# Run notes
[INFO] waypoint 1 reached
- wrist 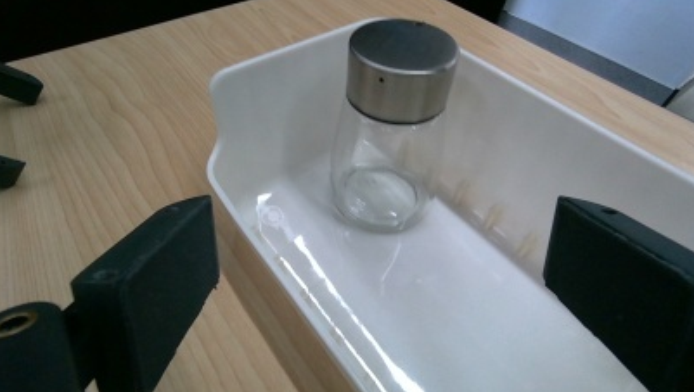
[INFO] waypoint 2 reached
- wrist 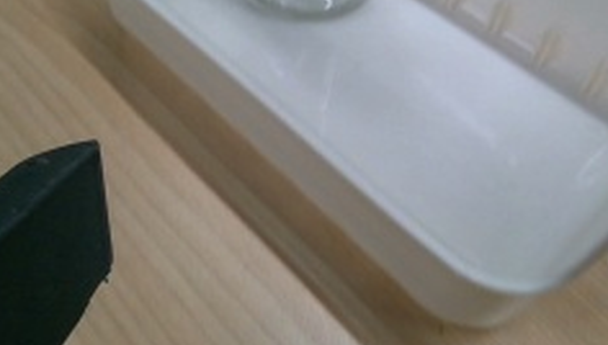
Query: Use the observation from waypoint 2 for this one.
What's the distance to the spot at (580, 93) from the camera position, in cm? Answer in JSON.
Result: {"answer_cm": 23.1}
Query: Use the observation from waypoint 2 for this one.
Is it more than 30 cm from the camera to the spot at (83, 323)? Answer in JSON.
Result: {"answer": false}
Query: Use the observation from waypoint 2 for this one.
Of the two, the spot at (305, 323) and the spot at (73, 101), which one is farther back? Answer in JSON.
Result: {"answer": "spot at (73, 101)"}
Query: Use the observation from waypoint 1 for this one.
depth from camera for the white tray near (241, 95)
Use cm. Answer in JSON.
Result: {"answer_cm": 19.3}
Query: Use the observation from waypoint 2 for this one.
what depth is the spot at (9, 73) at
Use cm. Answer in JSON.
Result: {"answer_cm": 23.8}
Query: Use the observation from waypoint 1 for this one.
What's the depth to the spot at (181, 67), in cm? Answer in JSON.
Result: {"answer_cm": 34.4}
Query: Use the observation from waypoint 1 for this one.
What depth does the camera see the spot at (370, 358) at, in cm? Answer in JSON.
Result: {"answer_cm": 18.3}
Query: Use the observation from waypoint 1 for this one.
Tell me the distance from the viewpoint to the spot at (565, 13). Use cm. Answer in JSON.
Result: {"answer_cm": 157.3}
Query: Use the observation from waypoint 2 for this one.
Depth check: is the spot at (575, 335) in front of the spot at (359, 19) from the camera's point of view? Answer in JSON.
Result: {"answer": true}
